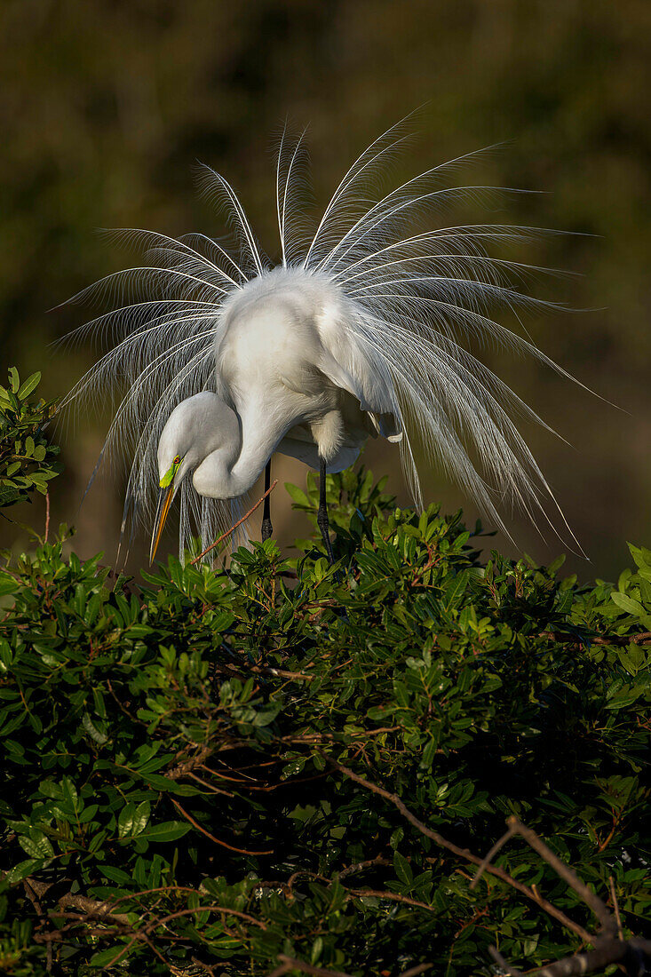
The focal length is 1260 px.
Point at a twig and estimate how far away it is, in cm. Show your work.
Pixel: (464, 850)
Opposite edges: (317, 750), (592, 940)
Span in the image = √((592 − 317)² + (940 − 750)²) = 334 px
True span ≈ 44.0 cm
Distance = focal length × true span ÷ span in the image = 1260 × 44.0 ÷ 334 = 166.0 cm
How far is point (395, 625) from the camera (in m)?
1.818
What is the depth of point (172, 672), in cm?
170.3
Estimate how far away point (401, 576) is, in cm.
195.4
